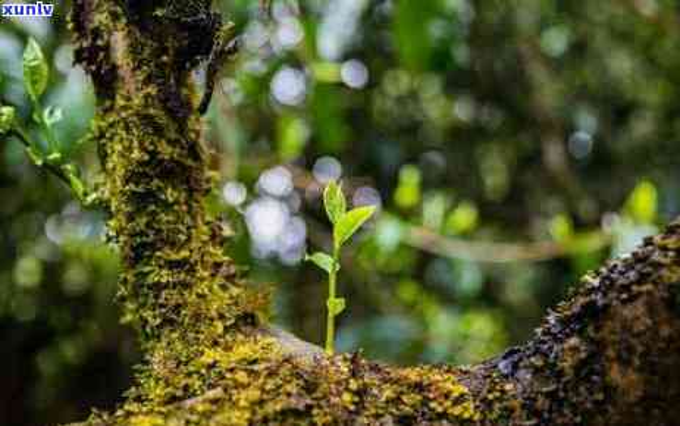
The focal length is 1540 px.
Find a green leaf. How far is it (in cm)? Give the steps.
Position in the image: (34, 69)
Edges: (33, 38), (37, 99)
Size in pixels = sqrt((37 - 33)**2 + (99 - 38)**2) = 61 px
True size ~ 3.4 cm
Depth = focal length * true size / size in pixels = 1540 * 3.4 / 61 = 85.8 cm
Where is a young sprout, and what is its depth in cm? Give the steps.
Position in the image: (332, 259)
Edges: (326, 353), (340, 185)
Size in pixels = sqrt((340 - 326)**2 + (353 - 185)**2) = 169 px
True size ~ 8.5 cm
Depth = focal length * true size / size in pixels = 1540 * 8.5 / 169 = 77.5 cm
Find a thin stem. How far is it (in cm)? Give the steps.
Position in the image: (331, 301)
Edges: (329, 354), (334, 244)
Size in pixels = sqrt((334 - 329)**2 + (354 - 244)**2) = 110 px
True size ~ 5.5 cm
Depth = focal length * true size / size in pixels = 1540 * 5.5 / 110 = 77.0 cm
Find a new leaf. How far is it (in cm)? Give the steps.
Position in the image: (351, 224)
Edges: (334, 238), (373, 206)
Size in pixels = sqrt((373 - 334)**2 + (238 - 206)**2) = 50 px
True size ~ 2.6 cm
Depth = focal length * true size / size in pixels = 1540 * 2.6 / 50 = 80.1 cm
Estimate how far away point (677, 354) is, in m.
0.660
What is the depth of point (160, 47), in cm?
79.8
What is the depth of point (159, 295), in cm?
78.9
